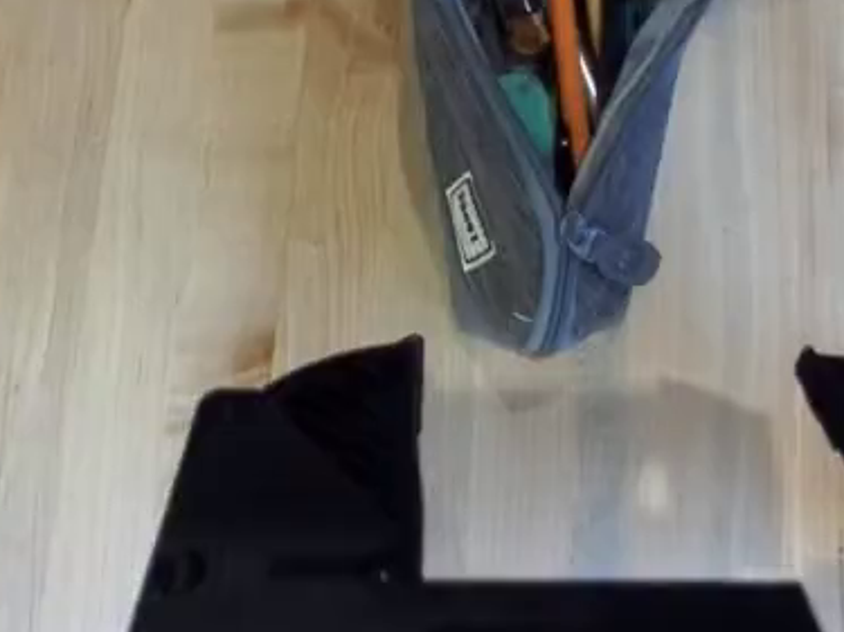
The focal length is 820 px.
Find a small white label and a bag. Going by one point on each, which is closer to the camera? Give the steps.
Small white label: at (476, 248), depth ~ 33.3 cm
Bag: at (552, 253), depth ~ 29.6 cm
Depths: 29.6 < 33.3
Closer to the camera: bag
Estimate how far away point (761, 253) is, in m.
0.371
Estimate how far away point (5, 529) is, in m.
0.369
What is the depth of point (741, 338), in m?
0.364
